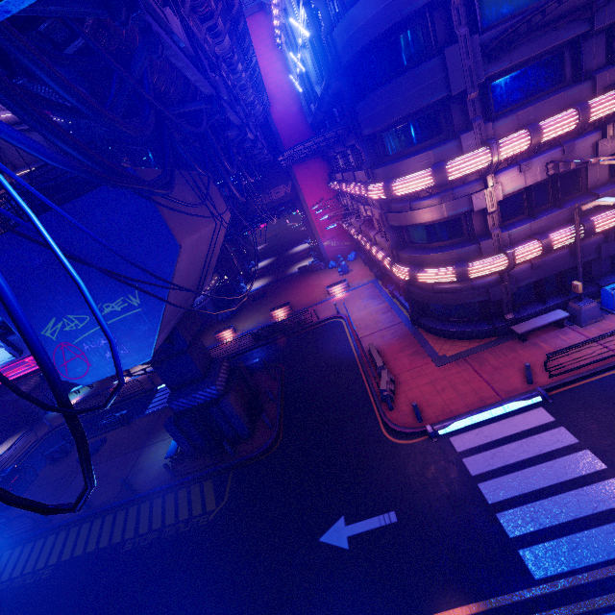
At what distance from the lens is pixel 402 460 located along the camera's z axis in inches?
497

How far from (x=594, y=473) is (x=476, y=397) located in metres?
4.41

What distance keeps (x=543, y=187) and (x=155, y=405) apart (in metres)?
29.5

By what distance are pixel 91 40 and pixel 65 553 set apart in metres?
21.7

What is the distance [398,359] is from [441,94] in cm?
1283

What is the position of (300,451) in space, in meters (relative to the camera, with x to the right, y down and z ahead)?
(-0.36, 7.09, 15.18)

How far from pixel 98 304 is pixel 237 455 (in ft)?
33.6

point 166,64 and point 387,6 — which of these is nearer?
point 166,64

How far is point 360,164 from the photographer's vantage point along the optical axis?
2053 cm

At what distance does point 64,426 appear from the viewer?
95.3 ft

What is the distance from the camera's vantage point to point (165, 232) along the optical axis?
10477mm

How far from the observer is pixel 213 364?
58.6 ft

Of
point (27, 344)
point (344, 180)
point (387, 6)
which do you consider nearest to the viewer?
point (27, 344)

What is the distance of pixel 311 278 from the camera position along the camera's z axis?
37781mm

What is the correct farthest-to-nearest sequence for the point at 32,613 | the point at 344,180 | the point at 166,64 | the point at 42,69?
1. the point at 344,180
2. the point at 32,613
3. the point at 166,64
4. the point at 42,69

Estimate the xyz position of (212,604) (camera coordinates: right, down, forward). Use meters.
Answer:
(-3.31, 10.40, 10.76)

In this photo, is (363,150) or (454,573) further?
(363,150)

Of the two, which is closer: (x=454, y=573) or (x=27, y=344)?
(x=27, y=344)

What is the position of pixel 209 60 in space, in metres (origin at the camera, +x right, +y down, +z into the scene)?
(-3.61, -9.15, 11.37)

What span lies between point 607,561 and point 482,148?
13.7 metres

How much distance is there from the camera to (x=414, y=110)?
12648 millimetres

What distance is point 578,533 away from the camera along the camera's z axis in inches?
340

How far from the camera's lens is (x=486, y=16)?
11.8 meters
